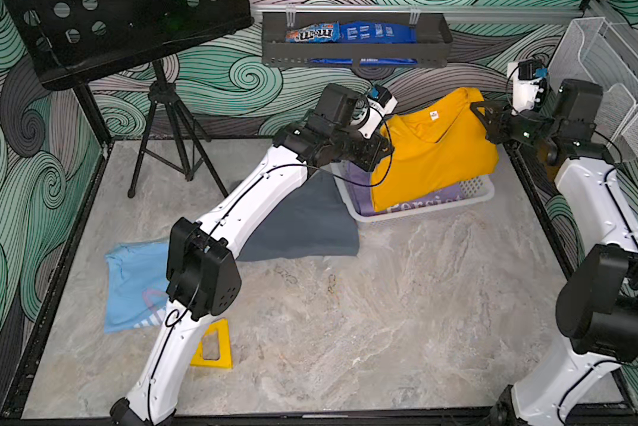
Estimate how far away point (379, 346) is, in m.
0.863
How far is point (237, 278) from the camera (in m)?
0.595
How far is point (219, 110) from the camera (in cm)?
121.5
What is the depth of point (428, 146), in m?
0.864
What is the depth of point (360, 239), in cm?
102.2
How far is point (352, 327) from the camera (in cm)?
89.0
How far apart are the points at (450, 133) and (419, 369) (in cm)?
46.8
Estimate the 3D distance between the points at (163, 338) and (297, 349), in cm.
34.8
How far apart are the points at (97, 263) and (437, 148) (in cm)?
78.5
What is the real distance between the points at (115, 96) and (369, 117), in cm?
75.6
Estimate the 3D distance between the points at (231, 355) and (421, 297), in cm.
41.7
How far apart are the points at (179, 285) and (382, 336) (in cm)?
46.7
